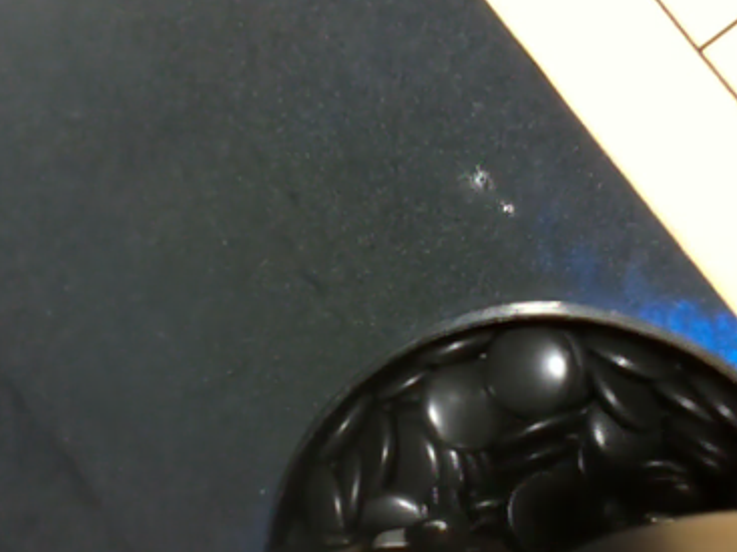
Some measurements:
| more distant of pixel x=547, y=464 / pixel x=115, y=39 | Pixel x=115, y=39. |
| distance from pixel x=547, y=464 to pixel x=430, y=241 | 0.075m. |
| pixel x=219, y=312 depth value | 0.264m. |
| viewer distance to pixel x=211, y=346 | 0.264m. |
| 3D dist pixel x=115, y=39 to pixel x=211, y=346 | 0.096m. |
| camera depth of pixel x=131, y=67 | 0.270m. |
